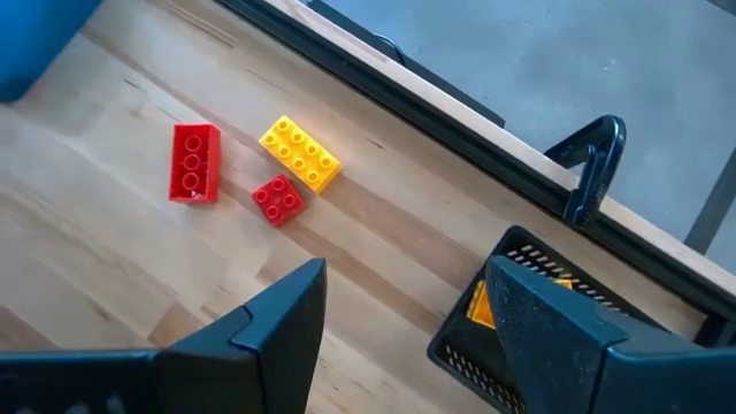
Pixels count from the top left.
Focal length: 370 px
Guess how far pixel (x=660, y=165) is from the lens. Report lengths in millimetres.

1198 mm.

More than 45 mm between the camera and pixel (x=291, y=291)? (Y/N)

Y.

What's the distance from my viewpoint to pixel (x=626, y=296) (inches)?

12.3 in.

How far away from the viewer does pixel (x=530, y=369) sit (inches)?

3.2 in.

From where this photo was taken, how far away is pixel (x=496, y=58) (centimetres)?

125.9 cm.

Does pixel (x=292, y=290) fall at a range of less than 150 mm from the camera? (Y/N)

Y.

